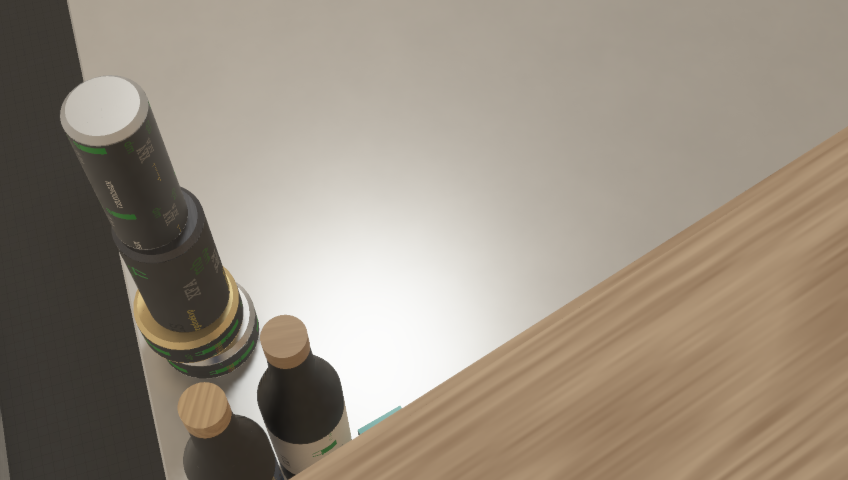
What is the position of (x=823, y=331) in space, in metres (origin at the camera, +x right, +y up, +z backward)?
(0.152, -0.035, -0.415)

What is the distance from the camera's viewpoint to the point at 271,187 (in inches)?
40.11

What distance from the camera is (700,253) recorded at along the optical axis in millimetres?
433

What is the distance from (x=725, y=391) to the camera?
0.404m

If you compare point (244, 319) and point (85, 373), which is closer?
point (244, 319)

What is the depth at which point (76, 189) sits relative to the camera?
2.003 metres

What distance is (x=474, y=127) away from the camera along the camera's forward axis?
41.40 inches

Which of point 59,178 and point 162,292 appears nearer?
point 162,292

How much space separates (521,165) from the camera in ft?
3.376

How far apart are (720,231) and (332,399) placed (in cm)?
38.3

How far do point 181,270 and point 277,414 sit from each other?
0.128 meters

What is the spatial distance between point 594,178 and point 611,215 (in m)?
0.042

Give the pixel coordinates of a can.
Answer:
[125, 160]

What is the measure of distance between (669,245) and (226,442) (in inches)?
14.20

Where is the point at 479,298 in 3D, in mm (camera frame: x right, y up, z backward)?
(49, -51, -959)

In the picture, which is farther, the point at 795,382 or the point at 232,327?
the point at 232,327

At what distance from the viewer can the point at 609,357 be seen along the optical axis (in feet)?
1.347

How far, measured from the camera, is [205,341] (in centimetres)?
86.6
